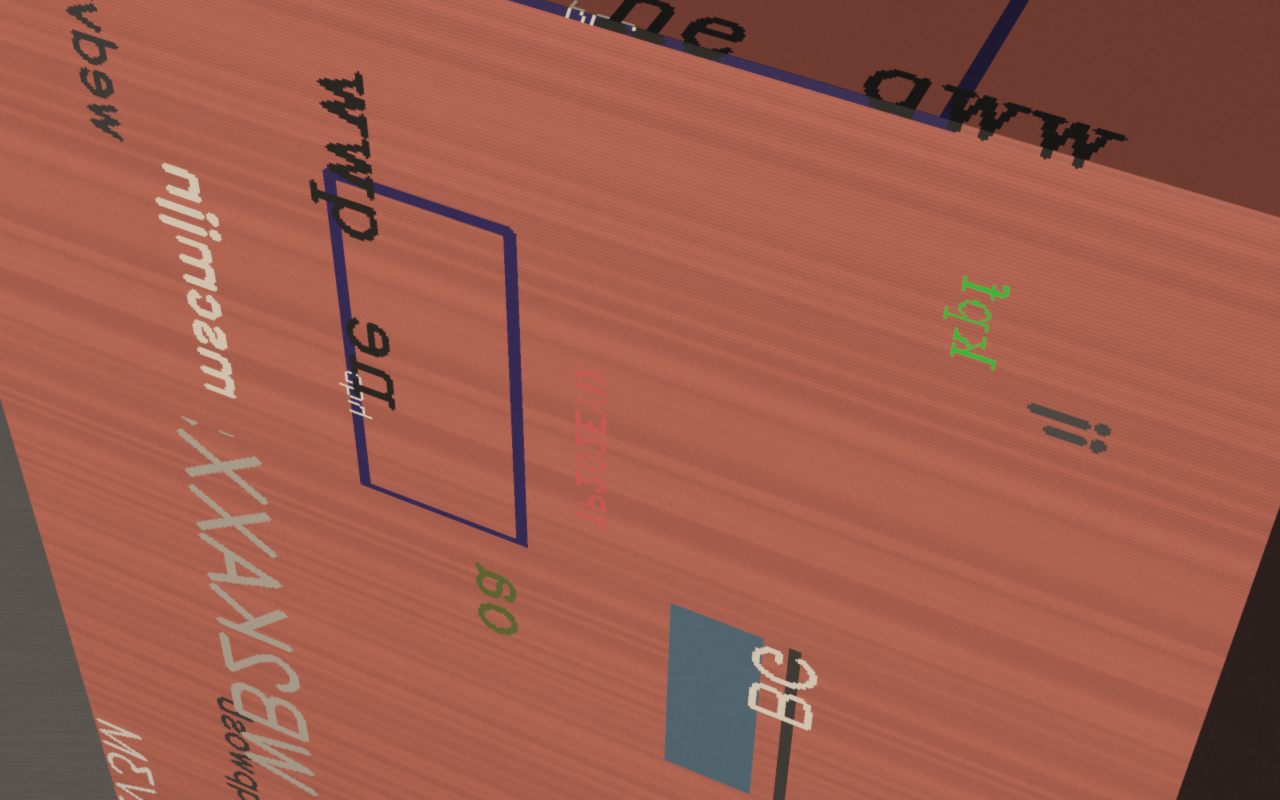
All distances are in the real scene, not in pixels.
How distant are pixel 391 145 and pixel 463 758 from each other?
5.21 inches

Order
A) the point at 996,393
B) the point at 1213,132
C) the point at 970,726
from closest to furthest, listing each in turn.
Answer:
the point at 1213,132 < the point at 996,393 < the point at 970,726

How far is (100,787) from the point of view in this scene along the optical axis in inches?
19.75

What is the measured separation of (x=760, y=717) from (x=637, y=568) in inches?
1.23

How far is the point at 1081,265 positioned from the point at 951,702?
0.271 ft

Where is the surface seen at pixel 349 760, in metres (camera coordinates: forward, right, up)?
(0.376, -0.052, -0.065)

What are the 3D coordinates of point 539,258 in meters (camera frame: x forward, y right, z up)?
(0.265, -0.013, 0.018)

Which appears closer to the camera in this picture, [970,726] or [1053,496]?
[1053,496]

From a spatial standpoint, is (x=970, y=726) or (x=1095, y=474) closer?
(x=1095, y=474)

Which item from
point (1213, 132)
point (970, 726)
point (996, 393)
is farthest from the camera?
point (970, 726)

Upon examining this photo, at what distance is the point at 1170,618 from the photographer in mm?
257

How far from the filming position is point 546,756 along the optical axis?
345 mm

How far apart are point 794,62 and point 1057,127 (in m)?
0.030

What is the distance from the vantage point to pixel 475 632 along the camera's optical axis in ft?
1.080

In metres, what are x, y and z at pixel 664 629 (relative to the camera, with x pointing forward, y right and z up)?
(0.306, 0.004, -0.034)

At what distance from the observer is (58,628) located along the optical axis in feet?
1.755

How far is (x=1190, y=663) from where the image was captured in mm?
261

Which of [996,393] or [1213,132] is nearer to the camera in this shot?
[1213,132]

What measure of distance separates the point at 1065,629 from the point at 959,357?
0.045m

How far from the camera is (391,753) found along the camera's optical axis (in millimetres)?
367

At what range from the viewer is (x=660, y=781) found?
1.096 ft

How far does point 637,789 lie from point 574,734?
0.014m

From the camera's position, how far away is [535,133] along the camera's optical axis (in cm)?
25.1
